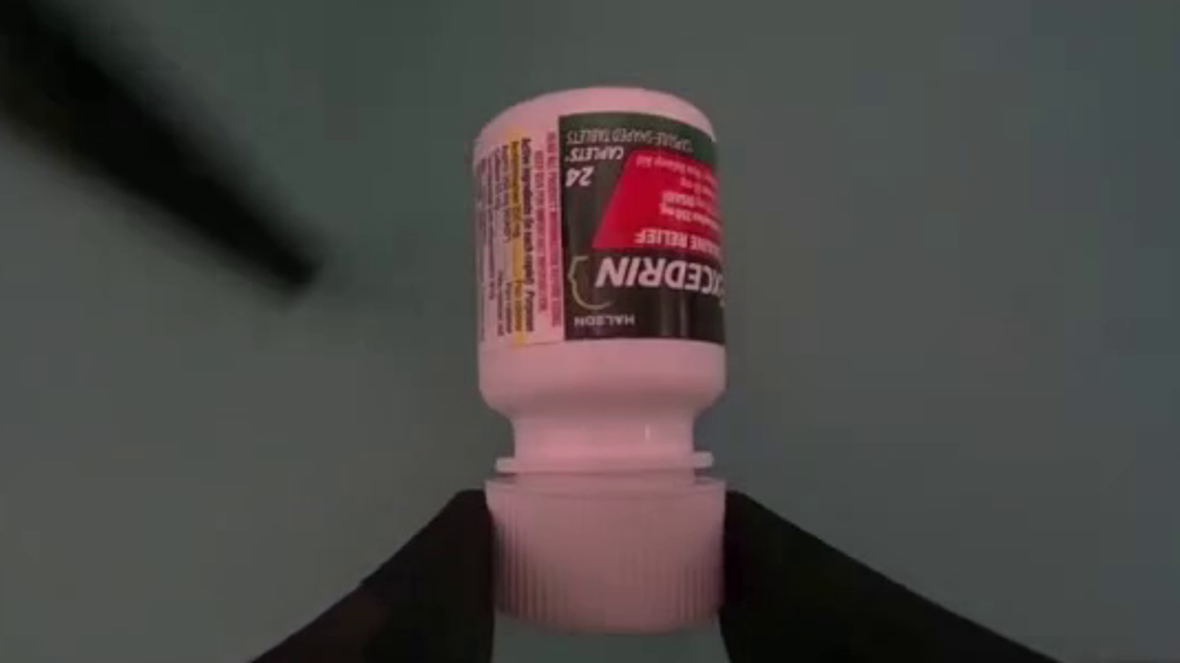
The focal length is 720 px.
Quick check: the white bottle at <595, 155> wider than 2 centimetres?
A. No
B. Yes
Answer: B
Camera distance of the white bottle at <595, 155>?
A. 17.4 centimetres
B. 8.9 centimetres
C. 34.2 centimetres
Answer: B
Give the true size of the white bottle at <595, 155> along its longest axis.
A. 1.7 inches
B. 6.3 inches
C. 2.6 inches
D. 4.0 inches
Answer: C
